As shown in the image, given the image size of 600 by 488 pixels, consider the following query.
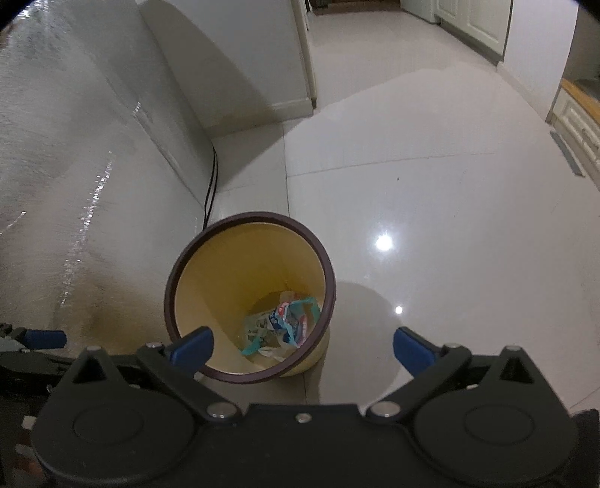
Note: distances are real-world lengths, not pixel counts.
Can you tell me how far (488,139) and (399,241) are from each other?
1.904ft

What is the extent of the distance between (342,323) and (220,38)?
884mm

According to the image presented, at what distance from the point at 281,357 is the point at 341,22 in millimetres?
2240

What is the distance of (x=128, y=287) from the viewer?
41.4cm

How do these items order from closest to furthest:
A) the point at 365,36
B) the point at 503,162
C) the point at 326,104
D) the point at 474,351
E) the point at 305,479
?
the point at 305,479 → the point at 474,351 → the point at 503,162 → the point at 326,104 → the point at 365,36

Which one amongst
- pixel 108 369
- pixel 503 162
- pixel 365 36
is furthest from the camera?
pixel 365 36

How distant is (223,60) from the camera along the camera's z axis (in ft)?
2.276

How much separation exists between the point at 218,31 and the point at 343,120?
53.2 centimetres

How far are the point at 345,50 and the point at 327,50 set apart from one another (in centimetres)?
9.8

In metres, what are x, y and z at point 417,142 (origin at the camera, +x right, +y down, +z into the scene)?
(0.361, -0.385, 0.797)

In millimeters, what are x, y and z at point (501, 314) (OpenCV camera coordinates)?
(456, 126, 525)

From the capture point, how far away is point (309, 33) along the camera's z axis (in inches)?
56.46

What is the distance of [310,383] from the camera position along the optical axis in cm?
54.3

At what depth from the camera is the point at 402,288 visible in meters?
0.602

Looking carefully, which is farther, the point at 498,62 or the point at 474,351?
the point at 498,62

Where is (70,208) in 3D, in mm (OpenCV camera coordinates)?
(-343, -75, 293)

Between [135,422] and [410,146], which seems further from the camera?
[410,146]

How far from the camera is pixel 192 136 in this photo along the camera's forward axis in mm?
716

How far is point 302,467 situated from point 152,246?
0.558m

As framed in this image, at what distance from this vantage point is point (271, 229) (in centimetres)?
42.9

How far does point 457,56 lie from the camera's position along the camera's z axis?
1.090 metres

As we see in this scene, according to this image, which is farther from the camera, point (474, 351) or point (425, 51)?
point (425, 51)

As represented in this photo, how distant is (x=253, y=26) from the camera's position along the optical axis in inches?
23.78
